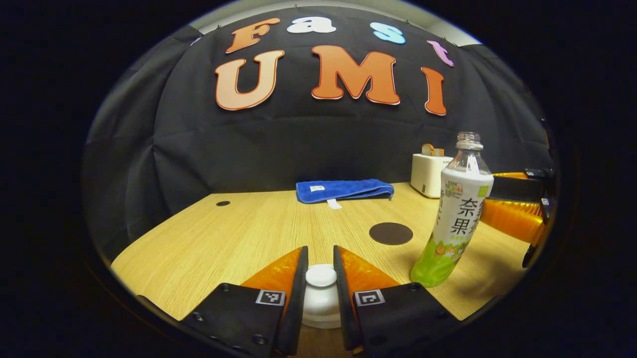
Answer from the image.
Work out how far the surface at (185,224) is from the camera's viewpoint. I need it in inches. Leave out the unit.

13.0

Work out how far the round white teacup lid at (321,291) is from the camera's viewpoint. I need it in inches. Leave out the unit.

3.2

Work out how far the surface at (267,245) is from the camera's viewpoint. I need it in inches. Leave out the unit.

11.6

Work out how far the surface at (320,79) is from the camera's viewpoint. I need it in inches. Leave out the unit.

19.5

